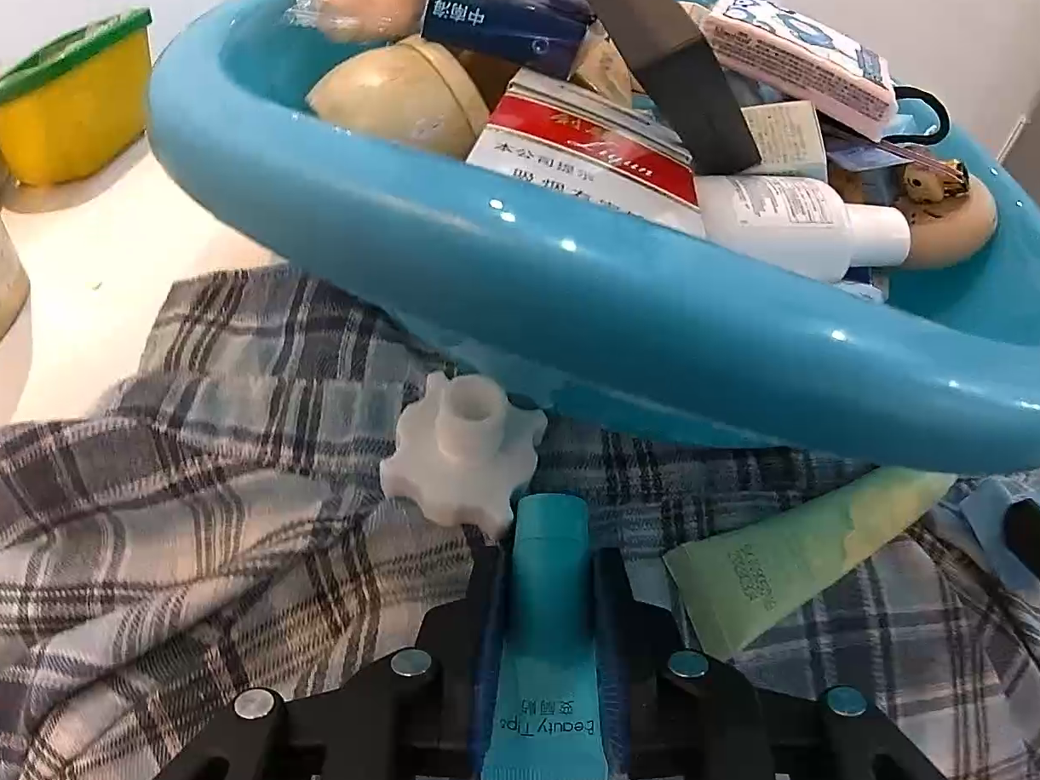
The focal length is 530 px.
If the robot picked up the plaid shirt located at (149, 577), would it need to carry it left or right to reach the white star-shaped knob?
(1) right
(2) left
1
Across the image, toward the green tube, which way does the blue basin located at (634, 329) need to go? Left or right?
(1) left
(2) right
2
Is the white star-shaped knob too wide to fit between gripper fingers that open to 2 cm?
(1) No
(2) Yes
2
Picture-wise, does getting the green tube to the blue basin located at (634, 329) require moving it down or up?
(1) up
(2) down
1
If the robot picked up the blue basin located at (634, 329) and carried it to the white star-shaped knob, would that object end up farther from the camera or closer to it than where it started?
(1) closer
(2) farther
2
